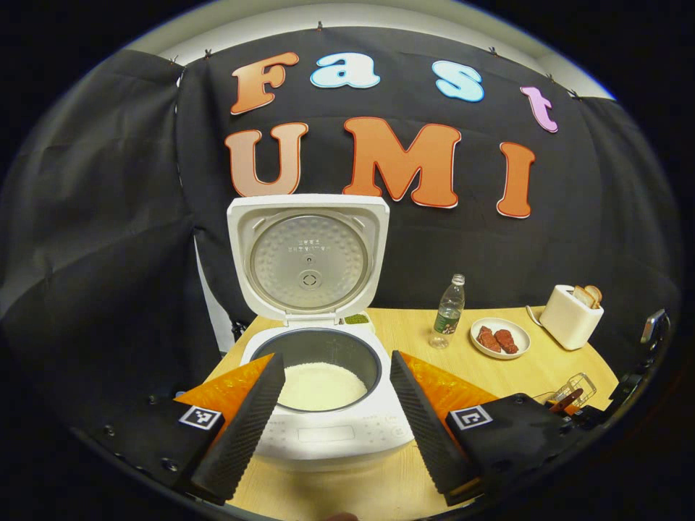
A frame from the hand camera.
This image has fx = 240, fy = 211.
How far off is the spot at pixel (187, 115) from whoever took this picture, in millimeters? 613 millimeters
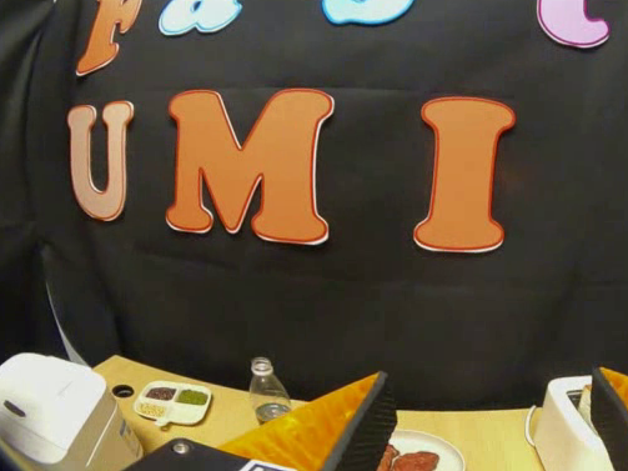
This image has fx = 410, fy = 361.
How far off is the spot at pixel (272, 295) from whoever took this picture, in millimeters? 797 millimeters
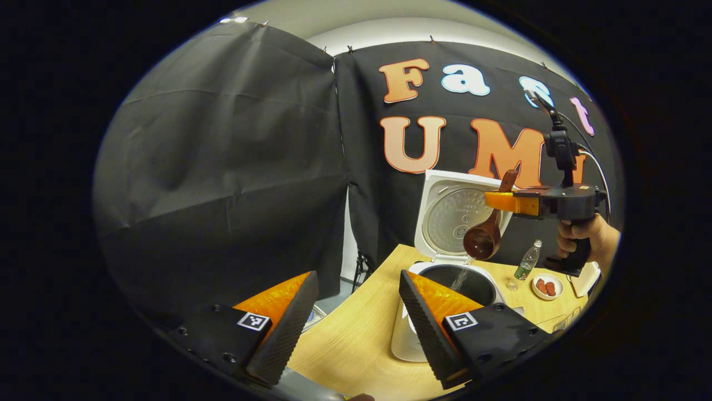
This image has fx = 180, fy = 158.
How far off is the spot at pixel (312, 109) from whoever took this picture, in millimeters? 735 millimeters
